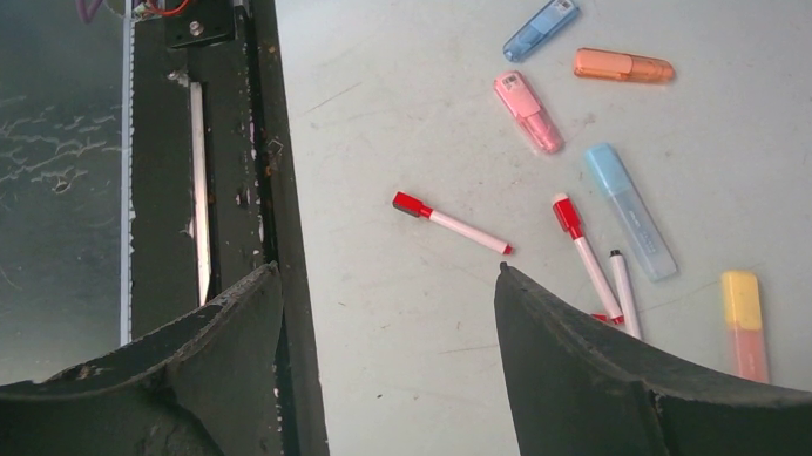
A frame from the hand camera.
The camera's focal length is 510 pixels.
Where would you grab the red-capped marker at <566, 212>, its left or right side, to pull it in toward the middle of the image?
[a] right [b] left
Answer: [b] left
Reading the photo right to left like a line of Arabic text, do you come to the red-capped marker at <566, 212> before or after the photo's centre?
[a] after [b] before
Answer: [b] before
